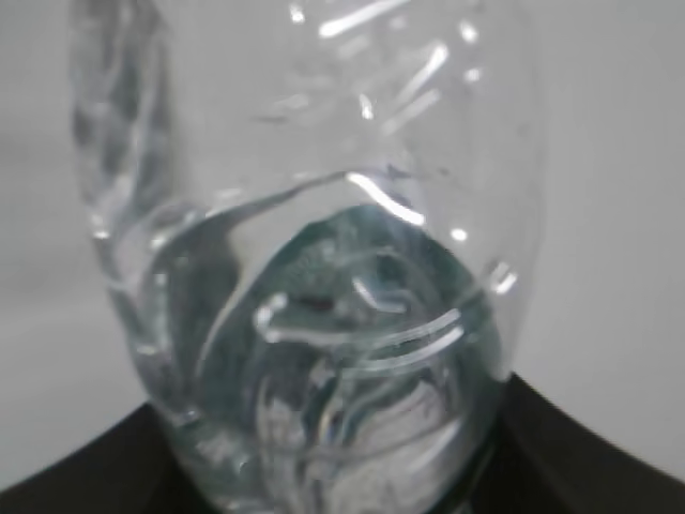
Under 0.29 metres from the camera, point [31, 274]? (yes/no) Yes
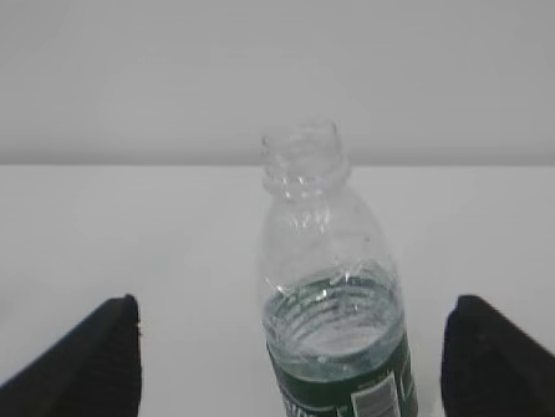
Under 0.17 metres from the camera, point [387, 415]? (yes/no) No
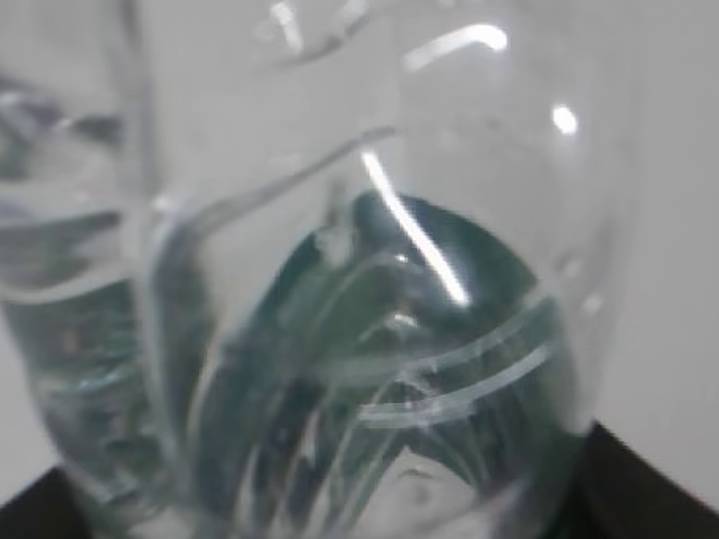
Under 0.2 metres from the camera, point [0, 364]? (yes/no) No
